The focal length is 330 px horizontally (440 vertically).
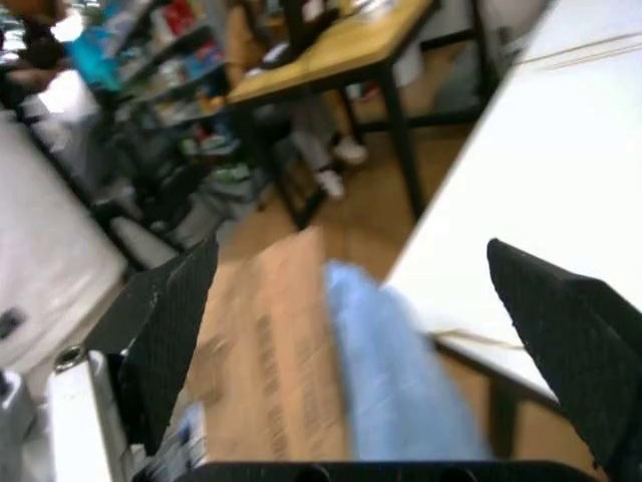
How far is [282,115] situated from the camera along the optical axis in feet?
6.117

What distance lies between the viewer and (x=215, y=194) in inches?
114.51

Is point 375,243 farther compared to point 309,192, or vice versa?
point 309,192

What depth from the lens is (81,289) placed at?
2.048ft

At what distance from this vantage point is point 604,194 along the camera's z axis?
0.996ft

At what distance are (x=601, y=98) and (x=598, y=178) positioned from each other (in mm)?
114

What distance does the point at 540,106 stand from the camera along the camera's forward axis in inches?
16.55

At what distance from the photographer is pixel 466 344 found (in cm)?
28.2

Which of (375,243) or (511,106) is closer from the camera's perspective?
(511,106)

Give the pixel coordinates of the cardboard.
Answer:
(282, 351)

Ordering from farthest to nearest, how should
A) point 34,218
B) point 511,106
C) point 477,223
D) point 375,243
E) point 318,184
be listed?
1. point 318,184
2. point 375,243
3. point 34,218
4. point 511,106
5. point 477,223

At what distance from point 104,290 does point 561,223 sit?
0.764 meters

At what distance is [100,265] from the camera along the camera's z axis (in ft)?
2.156

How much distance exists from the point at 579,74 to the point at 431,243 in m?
0.274

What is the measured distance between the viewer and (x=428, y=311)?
0.318 m

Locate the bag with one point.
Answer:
(396, 387)

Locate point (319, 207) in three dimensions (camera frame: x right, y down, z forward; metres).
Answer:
(0.006, -0.162, 2.075)

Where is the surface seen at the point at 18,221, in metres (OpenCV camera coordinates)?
(-0.544, -0.026, 0.582)

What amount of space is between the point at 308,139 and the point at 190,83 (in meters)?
1.322
